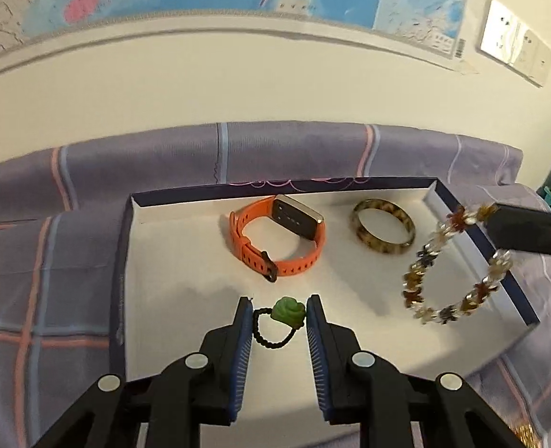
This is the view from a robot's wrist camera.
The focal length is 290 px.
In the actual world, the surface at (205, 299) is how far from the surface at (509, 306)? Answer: The 3D distance between the surface at (205, 299) and the surface at (509, 306) comes to 0.250 metres.
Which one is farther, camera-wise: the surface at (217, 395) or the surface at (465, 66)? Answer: Of the surface at (217, 395) and the surface at (465, 66), the more distant from the viewpoint is the surface at (465, 66).
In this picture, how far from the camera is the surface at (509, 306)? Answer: The surface at (509, 306) is at a depth of 0.186 metres.
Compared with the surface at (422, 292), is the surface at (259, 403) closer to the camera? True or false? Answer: true
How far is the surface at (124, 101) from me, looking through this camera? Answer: From where the picture was taken, the surface at (124, 101) is about 0.229 metres away.
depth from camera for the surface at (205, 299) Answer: From where the picture was taken, the surface at (205, 299) is about 0.181 metres away.
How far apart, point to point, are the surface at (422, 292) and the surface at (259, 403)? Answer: The real-world distance between the surface at (422, 292) and the surface at (259, 403) is approximately 0.149 metres.
